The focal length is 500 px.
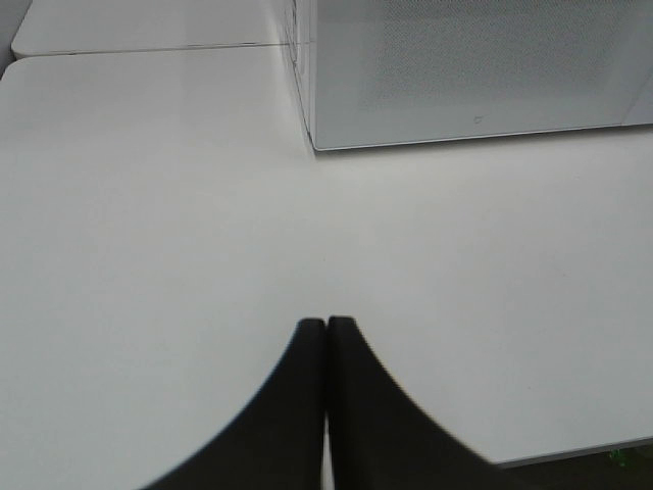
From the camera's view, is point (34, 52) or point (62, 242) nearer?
point (62, 242)

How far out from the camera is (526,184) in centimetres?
52.5

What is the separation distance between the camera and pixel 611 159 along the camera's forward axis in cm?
55.3

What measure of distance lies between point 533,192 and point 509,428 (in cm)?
25.0

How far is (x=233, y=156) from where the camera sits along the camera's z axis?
0.544 metres

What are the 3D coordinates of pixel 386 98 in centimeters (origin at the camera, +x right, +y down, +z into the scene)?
(6.0, -12.2, 49.4)

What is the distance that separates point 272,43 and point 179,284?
0.405 meters

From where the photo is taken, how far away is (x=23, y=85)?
0.620m

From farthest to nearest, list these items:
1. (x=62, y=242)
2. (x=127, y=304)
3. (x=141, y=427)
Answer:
(x=62, y=242) > (x=127, y=304) > (x=141, y=427)

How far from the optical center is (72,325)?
406mm

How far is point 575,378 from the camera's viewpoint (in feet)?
1.268

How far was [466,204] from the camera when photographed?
1.652 ft

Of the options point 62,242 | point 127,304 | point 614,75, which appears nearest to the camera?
point 127,304

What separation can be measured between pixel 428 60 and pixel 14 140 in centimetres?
44.5

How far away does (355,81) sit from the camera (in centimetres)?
47.2

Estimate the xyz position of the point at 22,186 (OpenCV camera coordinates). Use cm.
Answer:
(-30.1, -3.6, 50.8)

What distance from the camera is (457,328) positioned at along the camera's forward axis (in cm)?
41.2

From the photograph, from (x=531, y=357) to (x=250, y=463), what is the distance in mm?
382

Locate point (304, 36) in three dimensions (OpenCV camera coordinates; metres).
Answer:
(-0.019, -0.178, 0.482)

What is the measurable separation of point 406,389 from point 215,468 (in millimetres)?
336

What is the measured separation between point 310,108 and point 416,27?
0.131m

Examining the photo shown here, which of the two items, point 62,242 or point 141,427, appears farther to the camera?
point 62,242

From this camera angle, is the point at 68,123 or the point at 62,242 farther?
the point at 68,123
